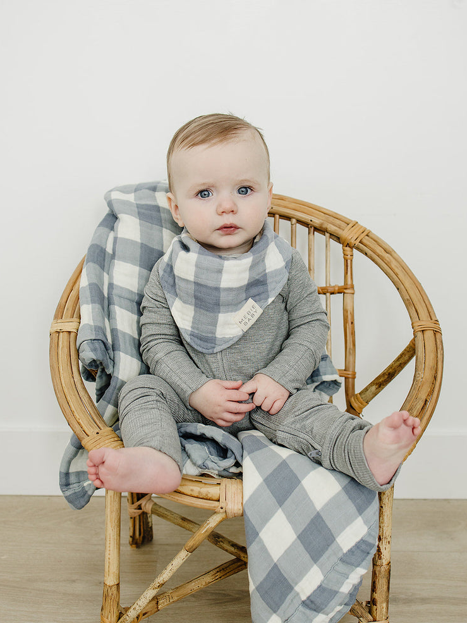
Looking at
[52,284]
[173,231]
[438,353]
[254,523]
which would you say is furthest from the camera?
[52,284]

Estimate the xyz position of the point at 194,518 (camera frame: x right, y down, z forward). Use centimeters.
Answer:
(-10, 51, 135)

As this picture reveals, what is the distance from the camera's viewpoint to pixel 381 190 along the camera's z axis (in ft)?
4.27

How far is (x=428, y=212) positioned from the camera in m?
1.32

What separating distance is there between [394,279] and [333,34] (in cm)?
60

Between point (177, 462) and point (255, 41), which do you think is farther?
point (255, 41)

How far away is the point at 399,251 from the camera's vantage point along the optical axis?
133 centimetres

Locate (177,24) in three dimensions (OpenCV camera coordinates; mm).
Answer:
(-126, -649, 1228)

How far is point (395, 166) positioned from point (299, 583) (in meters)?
0.94

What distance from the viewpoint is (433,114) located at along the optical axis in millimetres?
1269

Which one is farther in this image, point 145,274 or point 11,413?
point 11,413

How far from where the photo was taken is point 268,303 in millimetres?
989

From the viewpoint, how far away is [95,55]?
124cm

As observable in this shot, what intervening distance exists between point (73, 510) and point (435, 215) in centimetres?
115

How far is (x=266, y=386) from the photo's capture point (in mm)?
917

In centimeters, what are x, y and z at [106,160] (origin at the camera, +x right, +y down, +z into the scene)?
(-30, -35, 128)

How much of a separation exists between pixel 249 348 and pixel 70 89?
0.75 meters

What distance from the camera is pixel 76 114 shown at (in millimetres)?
1258

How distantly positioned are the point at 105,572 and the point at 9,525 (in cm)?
58

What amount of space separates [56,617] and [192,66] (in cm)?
118

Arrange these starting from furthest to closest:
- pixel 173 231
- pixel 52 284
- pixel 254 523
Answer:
pixel 52 284, pixel 173 231, pixel 254 523

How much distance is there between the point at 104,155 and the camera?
128 cm
